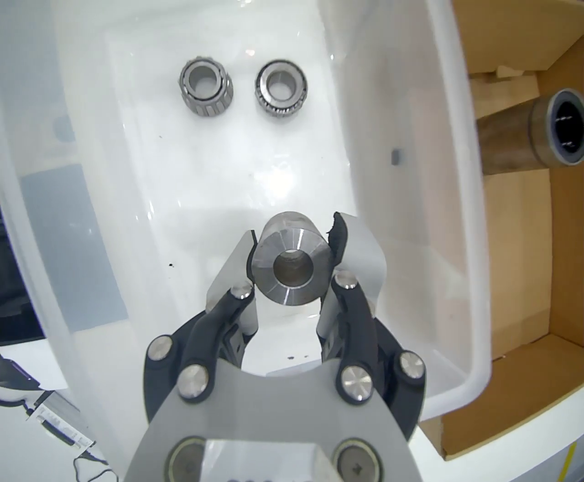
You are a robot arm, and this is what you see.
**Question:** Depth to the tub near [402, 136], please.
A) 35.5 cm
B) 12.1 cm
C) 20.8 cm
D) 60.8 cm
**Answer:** B

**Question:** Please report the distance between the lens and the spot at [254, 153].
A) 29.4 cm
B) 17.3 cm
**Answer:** B

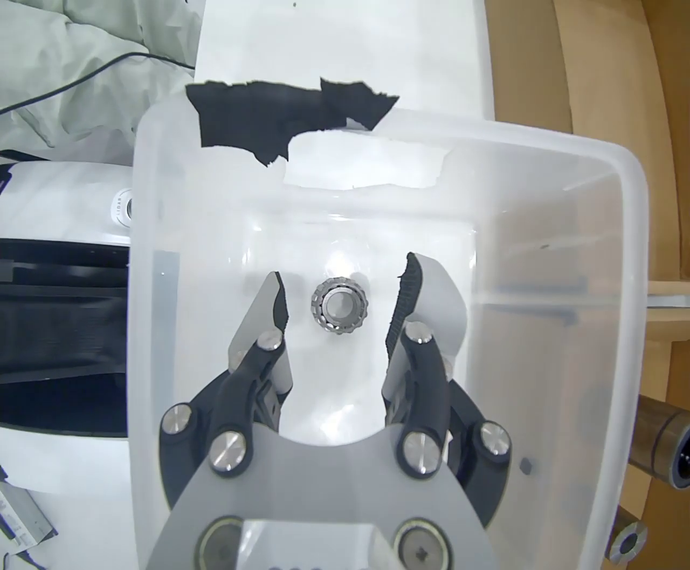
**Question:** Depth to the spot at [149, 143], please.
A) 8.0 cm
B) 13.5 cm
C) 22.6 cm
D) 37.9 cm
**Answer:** A

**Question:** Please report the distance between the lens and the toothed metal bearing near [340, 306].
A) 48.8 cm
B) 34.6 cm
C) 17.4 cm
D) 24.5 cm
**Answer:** C

